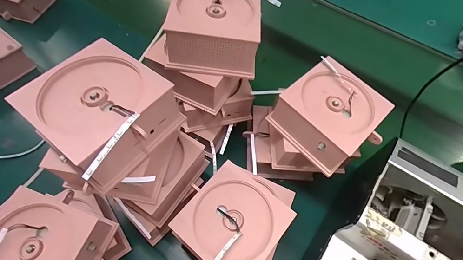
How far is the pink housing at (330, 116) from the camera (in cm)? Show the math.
Endpoints: (302, 76), (378, 144)
Real size ≈ 12.9 cm
Size in pixels = √((378 − 302)² + (144 − 76)²) = 102 px
Focal length ≈ 270 px
Depth = focal length × real size / size in pixels = 270 × 12.9 / 102 = 34.1 cm
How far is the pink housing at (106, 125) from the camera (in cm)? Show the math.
Endpoints: (40, 75), (129, 176)
Real size ≈ 12.9 cm
Size in pixels = √((129 − 40)² + (176 − 75)²) = 135 px
Depth = focal length × real size / size in pixels = 270 × 12.9 / 135 = 25.8 cm
